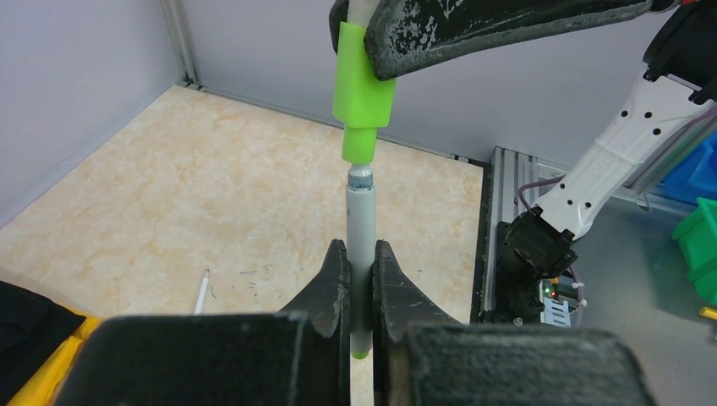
dist point (623, 53) to point (70, 352), in cm? Format: JSON
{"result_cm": 89.5}
which is nearer, point (345, 101) or point (670, 258)
Format: JSON
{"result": "point (345, 101)"}
What's the z-distance of point (71, 156) from the camera, in cm? Format: JSON
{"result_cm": 63.5}
Between point (162, 194) and point (70, 352), which is at greater depth? Format: JSON
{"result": "point (162, 194)"}
how far away is point (623, 53) from the camera in this shot
Answer in cm. Format: JSON
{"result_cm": 59.4}
Give me the range from the camera to point (621, 315). Answer in cm. Format: JSON
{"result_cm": 55.8}
